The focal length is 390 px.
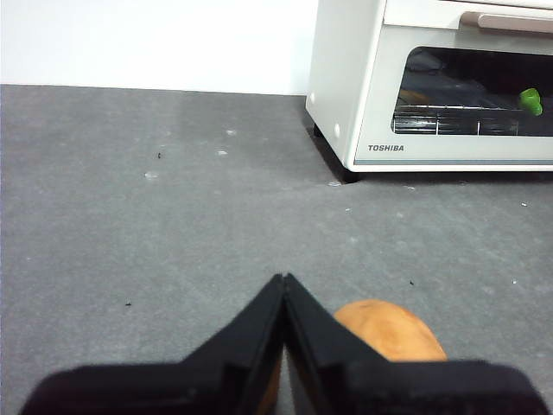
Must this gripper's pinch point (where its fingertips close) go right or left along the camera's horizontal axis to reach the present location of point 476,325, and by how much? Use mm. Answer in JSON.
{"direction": "right", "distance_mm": 141}

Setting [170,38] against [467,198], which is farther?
[170,38]

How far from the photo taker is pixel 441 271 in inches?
13.40

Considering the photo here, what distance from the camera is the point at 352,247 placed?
35.7 centimetres

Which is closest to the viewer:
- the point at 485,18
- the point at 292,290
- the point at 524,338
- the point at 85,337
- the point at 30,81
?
the point at 292,290

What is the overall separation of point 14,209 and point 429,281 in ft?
1.222

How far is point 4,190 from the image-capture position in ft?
1.258

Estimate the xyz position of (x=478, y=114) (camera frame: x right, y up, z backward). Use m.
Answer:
(0.209, 0.100, -0.423)

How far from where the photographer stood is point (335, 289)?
0.309 m

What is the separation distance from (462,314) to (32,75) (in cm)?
72.0

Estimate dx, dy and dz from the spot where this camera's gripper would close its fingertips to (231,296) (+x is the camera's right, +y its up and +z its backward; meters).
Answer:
(-0.040, -0.036, -0.170)

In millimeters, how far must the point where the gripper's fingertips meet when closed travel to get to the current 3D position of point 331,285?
195

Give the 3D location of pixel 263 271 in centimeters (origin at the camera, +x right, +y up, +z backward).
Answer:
(-1.6, -5.2, -31.9)

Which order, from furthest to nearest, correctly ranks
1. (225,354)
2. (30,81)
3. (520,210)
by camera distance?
(30,81)
(520,210)
(225,354)

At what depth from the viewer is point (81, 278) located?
0.294 metres

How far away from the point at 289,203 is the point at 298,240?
0.212 ft

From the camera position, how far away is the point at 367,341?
162mm

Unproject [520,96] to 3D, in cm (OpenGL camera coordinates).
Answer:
(25.4, 11.9, -42.1)

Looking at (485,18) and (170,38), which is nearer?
(485,18)

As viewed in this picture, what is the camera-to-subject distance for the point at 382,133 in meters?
0.413

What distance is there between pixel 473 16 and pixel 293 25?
0.406 meters

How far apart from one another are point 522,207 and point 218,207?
0.342 meters

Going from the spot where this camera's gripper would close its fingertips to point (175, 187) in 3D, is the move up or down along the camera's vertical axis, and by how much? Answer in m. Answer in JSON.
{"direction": "up", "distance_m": 0.052}

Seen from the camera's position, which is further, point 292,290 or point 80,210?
point 80,210

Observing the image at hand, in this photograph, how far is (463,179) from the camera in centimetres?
49.9

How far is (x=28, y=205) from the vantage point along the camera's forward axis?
366 mm

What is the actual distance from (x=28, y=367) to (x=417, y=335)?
0.220 m
